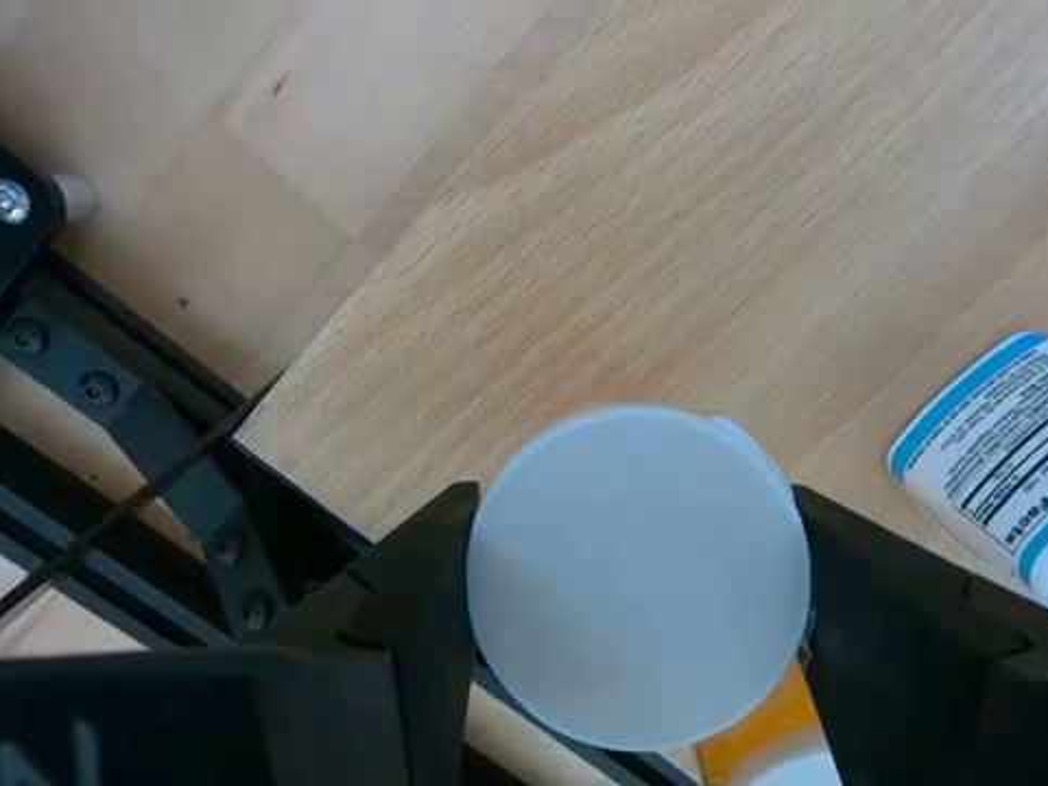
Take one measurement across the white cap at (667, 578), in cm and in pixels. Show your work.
Real size ≈ 4.3 cm
Edge pixels: (468, 578), (808, 578)
Size in pixels = 808 − 468 = 340 px
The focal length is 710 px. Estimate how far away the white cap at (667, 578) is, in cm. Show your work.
Depth = focal length × real size ÷ size in pixels = 710 × 4.3 ÷ 340 = 9.0 cm
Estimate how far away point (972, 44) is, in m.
0.15
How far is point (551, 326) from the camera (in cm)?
16.5
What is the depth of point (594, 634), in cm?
8.9
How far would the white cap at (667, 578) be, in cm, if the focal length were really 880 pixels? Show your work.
Depth = focal length × real size ÷ size in pixels = 880 × 4.3 ÷ 340 = 11.1 cm
